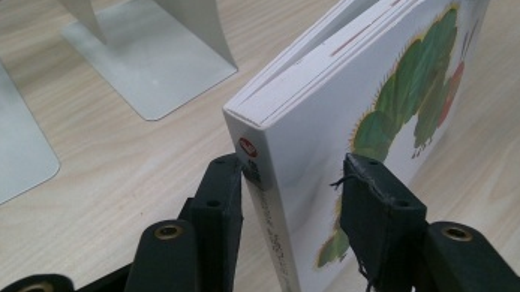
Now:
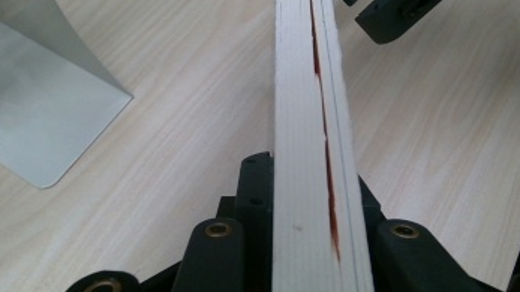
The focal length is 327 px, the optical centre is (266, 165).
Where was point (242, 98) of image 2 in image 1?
hidden
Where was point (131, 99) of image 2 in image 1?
[235, 72]
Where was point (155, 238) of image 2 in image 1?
hidden
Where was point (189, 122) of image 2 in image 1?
hidden
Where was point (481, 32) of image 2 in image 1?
out of view
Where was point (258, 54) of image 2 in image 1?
hidden
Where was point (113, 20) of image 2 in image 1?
[232, 11]
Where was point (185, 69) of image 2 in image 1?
hidden
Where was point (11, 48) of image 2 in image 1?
[147, 13]
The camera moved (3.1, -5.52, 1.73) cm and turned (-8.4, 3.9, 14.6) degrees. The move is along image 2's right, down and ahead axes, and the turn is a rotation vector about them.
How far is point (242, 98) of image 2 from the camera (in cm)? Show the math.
Same point in image 1: hidden, so can't triangulate
Depth by eye ≈ 23.4 cm
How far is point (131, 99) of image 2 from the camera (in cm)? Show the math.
Same point in image 1: (235, 72)
Lens distortion: small
With the camera's turn undone = (235, 72) rotated by (8.4, -3.9, -14.6) degrees = (180, 31)
Parallax in y = 31 − 99 = -68 px
Pixels from centre = 31 − 165 = -134 px
Depth = (focal length × move down − pixels from centre × move ahead) ÷ parallax = (327 × (-5.52) − (-134) × 1.73) ÷ (-68) = (-1805.04 − (-231.82)) ÷ (-68) = -1573.22 ÷ (-68) = 23.1 cm
